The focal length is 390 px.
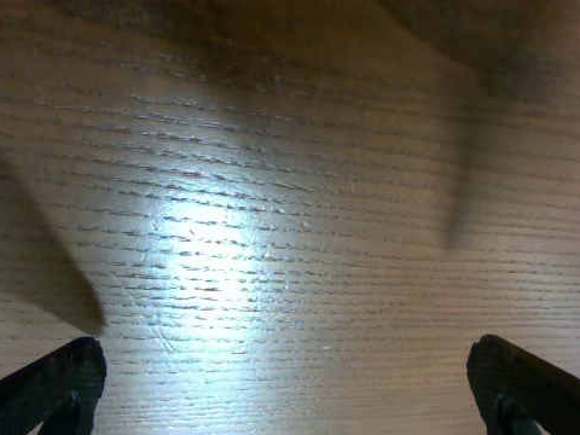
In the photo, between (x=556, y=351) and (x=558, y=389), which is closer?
(x=558, y=389)

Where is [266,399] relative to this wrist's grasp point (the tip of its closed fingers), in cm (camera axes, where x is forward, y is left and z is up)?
(3.6, 0.6, -2.7)

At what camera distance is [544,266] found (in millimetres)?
125

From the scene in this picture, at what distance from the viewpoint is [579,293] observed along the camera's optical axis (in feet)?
0.448

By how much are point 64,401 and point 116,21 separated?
0.074 meters

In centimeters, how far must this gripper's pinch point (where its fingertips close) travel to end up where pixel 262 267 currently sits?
2.2

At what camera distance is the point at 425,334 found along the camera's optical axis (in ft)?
0.427

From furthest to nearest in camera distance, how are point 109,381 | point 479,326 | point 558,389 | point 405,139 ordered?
1. point 479,326
2. point 109,381
3. point 405,139
4. point 558,389

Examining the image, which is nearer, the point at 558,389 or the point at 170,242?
the point at 558,389

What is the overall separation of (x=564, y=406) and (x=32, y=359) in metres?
0.119

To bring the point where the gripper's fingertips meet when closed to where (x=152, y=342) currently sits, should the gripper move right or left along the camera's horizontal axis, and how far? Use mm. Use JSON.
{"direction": "left", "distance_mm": 36}

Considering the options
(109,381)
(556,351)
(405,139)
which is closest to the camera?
(405,139)

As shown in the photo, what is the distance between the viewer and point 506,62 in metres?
0.085

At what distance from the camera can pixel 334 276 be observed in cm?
10.7

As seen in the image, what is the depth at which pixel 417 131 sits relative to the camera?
8.9 cm

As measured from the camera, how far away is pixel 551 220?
0.114 m

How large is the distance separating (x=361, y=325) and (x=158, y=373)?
2.44 inches

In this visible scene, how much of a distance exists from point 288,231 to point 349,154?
0.078 ft

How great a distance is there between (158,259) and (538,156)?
0.098 meters

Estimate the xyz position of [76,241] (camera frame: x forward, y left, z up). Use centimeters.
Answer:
(8.6, 4.7, -0.5)

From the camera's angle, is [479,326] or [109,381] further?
[479,326]

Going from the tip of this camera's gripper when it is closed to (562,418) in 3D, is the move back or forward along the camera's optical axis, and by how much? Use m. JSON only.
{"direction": "back", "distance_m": 0.029}

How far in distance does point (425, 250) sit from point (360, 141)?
0.134 feet

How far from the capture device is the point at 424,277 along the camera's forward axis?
11.5cm

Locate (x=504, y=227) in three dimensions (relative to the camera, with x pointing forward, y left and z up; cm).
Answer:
(11.1, -6.1, -0.3)

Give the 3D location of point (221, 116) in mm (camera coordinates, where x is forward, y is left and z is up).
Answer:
(78, 14, 20)

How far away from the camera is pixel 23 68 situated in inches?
2.61
